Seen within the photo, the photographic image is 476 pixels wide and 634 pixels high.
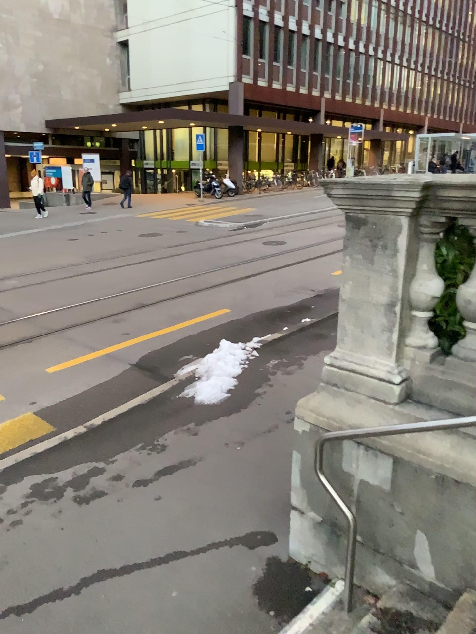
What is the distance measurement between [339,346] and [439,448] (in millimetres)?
680

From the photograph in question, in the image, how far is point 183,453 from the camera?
4.16 metres

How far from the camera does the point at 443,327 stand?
257 centimetres

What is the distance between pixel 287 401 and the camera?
4992 mm

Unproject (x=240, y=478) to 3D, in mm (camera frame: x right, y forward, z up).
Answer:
(25, 3785, -1214)

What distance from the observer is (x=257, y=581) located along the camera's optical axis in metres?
2.88

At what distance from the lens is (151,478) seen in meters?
3.86

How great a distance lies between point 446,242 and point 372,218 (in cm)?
39

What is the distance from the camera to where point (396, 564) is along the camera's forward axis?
2.56 m

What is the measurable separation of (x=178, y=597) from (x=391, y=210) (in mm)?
2276

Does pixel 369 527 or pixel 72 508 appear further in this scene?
pixel 72 508

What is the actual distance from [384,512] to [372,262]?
1.23 metres

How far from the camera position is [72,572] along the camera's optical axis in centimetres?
300

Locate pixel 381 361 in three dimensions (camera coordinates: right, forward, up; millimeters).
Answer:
(722, 2613, -257)

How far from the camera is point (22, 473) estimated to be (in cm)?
402

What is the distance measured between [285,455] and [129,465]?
1208mm

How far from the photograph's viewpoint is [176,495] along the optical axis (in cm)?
364

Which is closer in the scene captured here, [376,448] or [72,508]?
[376,448]

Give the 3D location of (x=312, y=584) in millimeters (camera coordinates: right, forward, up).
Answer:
(402, 2793, -1464)

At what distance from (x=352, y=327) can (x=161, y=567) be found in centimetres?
176
